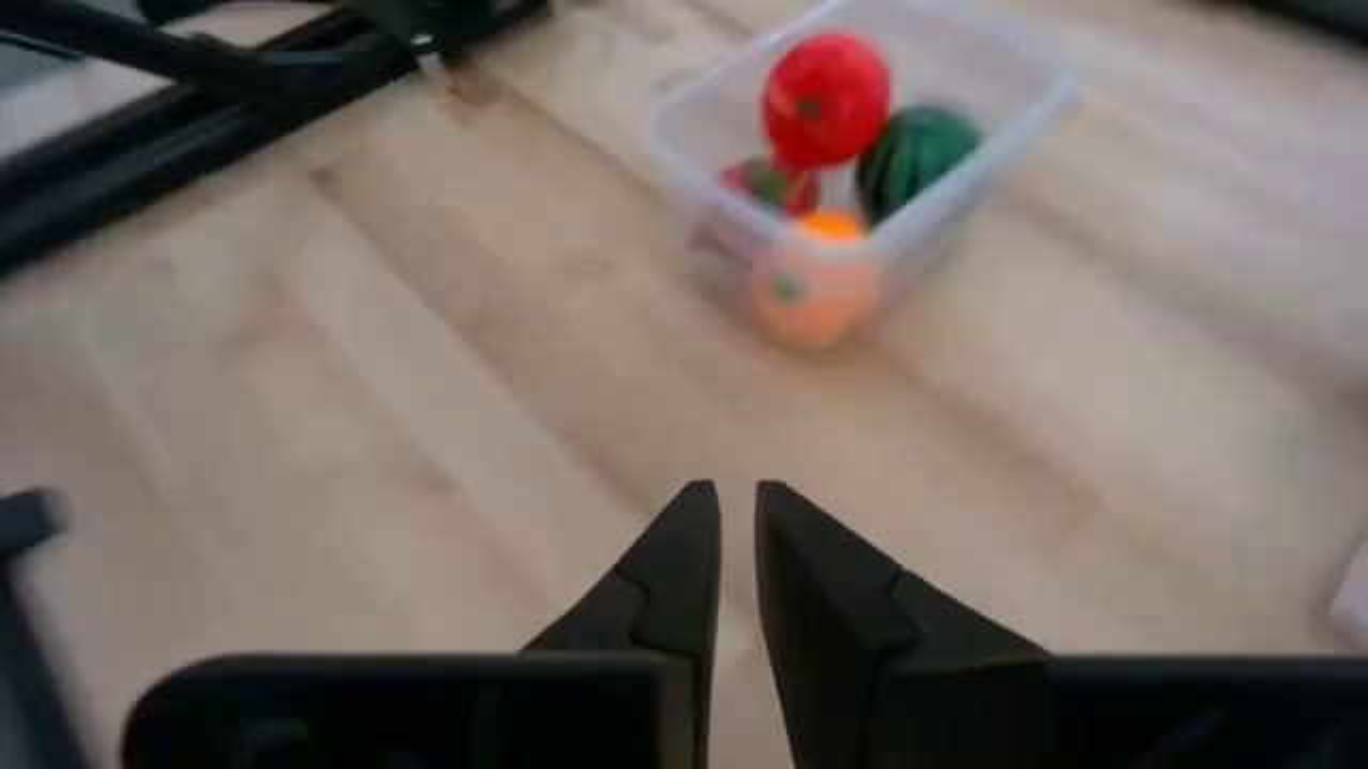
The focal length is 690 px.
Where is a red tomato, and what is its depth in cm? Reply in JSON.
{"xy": [826, 97], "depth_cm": 30.0}
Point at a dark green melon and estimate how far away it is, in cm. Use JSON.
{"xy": [915, 157], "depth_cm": 30.8}
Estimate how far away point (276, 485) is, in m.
0.300
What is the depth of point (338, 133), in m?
0.432
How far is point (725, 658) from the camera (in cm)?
25.2
